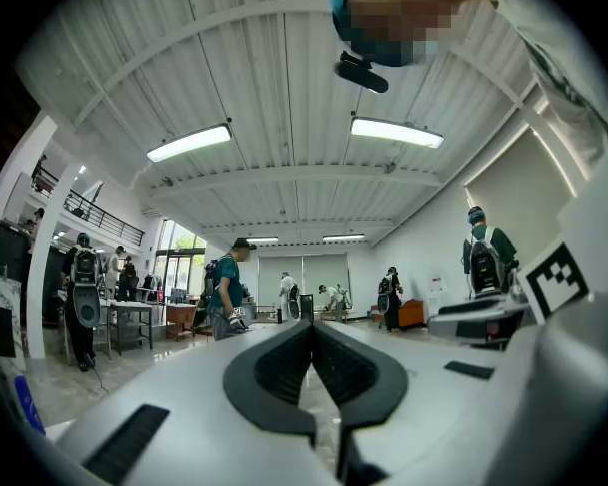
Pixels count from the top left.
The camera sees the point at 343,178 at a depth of 2.20 m.
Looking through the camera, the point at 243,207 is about 3.25 m away.
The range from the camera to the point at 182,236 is 5.46 m.
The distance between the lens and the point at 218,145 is 1.71 m.
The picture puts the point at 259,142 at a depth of 1.76 m.
